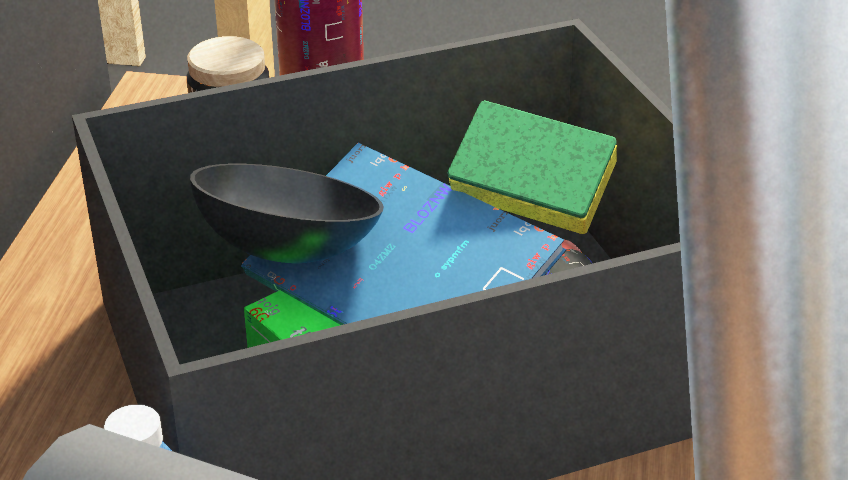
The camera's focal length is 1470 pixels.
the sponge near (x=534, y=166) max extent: 10.6 centimetres
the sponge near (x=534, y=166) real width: 7.1 centimetres
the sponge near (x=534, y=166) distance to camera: 103.0 centimetres
